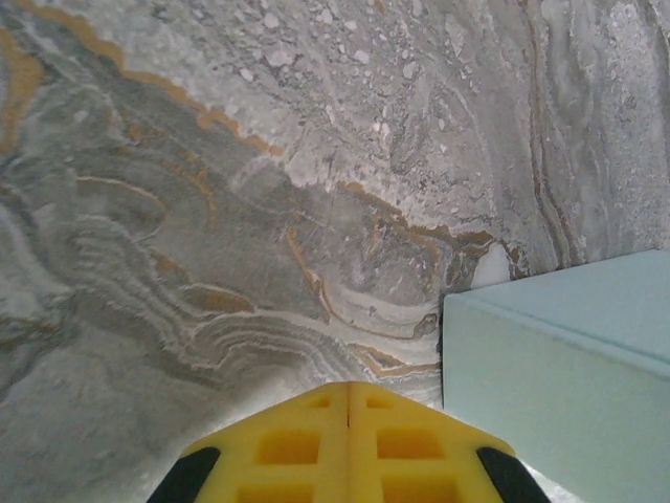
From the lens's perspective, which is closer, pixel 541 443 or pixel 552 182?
pixel 541 443

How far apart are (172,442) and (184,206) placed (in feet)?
0.169

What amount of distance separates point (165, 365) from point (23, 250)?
34 millimetres

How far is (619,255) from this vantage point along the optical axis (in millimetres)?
189

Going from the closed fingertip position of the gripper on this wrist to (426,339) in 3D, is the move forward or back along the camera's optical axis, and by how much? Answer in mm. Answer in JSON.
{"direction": "forward", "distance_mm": 35}

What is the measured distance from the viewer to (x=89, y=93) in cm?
7.4

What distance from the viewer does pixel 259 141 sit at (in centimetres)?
9.2

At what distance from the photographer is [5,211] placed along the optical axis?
70 millimetres

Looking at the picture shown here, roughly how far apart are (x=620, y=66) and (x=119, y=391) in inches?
8.31

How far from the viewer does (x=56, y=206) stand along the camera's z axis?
0.073 m

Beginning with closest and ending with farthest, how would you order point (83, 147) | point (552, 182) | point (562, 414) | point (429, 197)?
point (83, 147)
point (562, 414)
point (429, 197)
point (552, 182)

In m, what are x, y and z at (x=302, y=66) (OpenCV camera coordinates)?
(-0.009, -0.043, 0.095)

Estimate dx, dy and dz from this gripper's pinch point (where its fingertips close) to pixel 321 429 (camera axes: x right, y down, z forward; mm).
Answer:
(-4, -5, -23)

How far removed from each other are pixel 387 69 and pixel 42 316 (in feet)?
0.314

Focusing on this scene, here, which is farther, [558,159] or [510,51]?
[558,159]

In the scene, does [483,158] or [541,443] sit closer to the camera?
[541,443]

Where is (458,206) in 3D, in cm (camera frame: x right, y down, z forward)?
(3.7, -1.4, 12.8)

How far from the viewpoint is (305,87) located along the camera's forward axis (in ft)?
0.315

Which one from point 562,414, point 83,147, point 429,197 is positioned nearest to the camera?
point 83,147

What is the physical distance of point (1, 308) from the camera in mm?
71

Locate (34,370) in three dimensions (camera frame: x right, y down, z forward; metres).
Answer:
(-0.056, 0.022, 0.074)

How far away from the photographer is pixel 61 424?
0.078m

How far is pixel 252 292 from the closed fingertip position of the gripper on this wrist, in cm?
3.4

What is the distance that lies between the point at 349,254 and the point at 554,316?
2.23 inches

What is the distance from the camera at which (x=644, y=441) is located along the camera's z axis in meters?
0.083

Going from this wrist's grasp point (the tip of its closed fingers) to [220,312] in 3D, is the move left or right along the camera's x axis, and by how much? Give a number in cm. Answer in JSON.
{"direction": "left", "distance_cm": 2.8}
